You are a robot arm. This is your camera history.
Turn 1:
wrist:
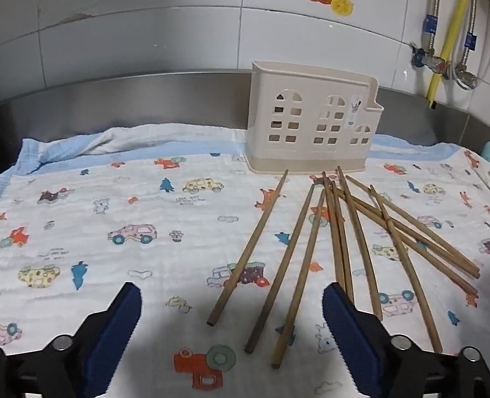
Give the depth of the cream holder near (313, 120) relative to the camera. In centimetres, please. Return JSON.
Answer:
{"estimate_cm": 33.7}
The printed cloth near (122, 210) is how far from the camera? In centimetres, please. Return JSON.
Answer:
{"estimate_cm": 29.2}
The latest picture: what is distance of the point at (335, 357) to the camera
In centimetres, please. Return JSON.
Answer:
{"estimate_cm": 18.1}
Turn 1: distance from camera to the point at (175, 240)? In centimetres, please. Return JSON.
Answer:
{"estimate_cm": 26.4}
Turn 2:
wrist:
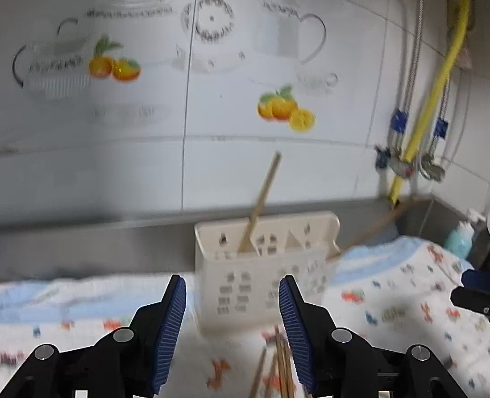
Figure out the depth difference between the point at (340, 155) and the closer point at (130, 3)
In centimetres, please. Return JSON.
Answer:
{"estimate_cm": 21.7}
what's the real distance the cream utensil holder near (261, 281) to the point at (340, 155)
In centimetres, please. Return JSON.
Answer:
{"estimate_cm": 27.9}
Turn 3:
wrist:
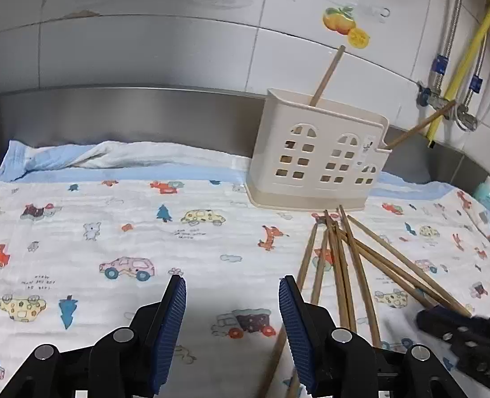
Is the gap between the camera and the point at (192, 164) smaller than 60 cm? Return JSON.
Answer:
{"estimate": true}
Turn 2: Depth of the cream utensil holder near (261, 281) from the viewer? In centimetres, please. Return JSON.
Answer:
{"estimate_cm": 30.3}
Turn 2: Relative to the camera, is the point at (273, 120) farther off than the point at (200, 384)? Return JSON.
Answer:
{"estimate": true}
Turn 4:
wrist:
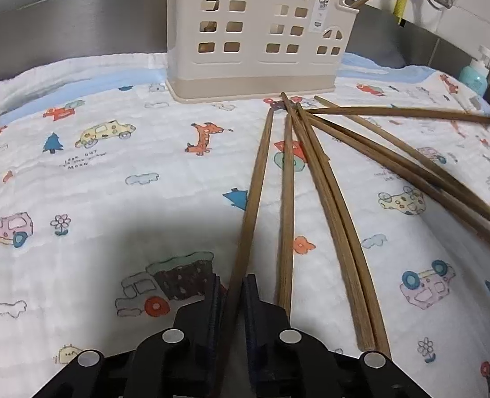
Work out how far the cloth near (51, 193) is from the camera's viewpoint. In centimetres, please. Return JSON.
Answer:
{"estimate_cm": 14.8}
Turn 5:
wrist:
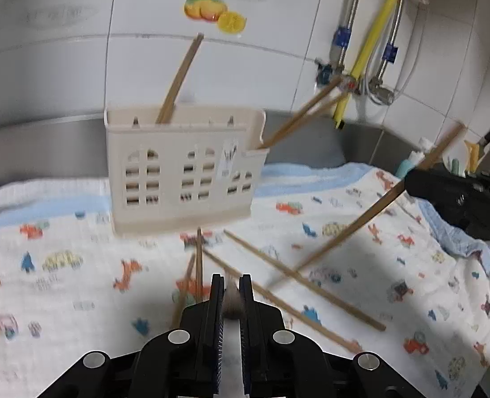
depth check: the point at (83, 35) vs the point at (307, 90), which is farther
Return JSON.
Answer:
{"estimate": "point at (307, 90)"}
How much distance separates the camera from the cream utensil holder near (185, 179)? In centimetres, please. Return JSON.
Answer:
{"estimate_cm": 29.7}
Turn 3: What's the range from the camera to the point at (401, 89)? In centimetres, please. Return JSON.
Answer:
{"estimate_cm": 46.2}
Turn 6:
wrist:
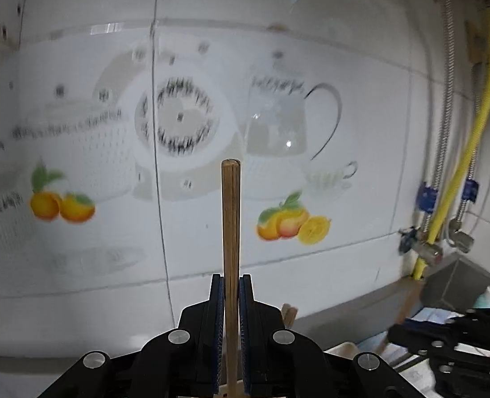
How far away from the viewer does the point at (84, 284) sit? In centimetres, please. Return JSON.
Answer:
{"estimate_cm": 24.0}
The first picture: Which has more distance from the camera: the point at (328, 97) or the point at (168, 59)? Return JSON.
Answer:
{"estimate": "point at (168, 59)"}
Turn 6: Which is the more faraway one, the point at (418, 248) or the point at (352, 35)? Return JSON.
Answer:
{"estimate": "point at (418, 248)"}
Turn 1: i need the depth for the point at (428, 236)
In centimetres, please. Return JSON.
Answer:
{"estimate_cm": 30.1}
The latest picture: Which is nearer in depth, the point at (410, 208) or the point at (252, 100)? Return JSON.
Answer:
{"estimate": "point at (252, 100)"}
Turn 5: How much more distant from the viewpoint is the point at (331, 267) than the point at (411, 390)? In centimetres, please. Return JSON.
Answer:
{"estimate_cm": 29.5}
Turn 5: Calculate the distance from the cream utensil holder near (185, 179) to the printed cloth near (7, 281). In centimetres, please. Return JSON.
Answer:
{"estimate_cm": 24.0}
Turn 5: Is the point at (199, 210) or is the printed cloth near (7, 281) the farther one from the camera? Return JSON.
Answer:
{"estimate": "point at (199, 210)"}
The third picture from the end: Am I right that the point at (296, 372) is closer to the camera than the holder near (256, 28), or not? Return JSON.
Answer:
{"estimate": true}
